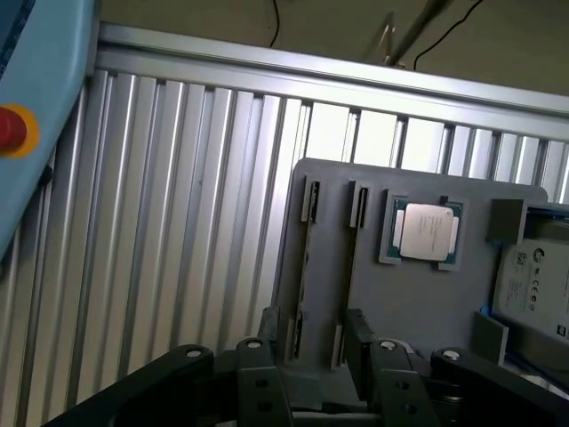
In 'from the camera, the hard drive is on the ___ of the square silver processor chip at pixel (428,230)', which option is incorrect, right or left?
=> left
The grey holder at pixel (419,312) would end up on which side, right or left, if the picture were turned through 360°?
=> right
If a scanner bar swept this photo starting at its right side, which would it pass over sooner, the ram or the hard drive?
=> the hard drive
To put the grey holder at pixel (419,312) at the image centre by sliding the object itself, should it move left or right?
=> left
